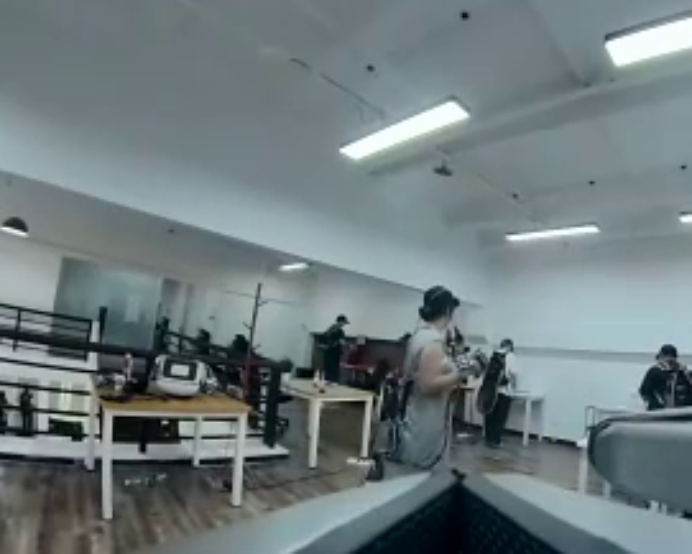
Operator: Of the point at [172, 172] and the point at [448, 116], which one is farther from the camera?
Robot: The point at [172, 172] is deeper.
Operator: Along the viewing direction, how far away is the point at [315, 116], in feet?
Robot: I'd estimate 13.2 ft.
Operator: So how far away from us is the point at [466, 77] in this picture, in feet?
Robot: About 9.7 ft from the camera.
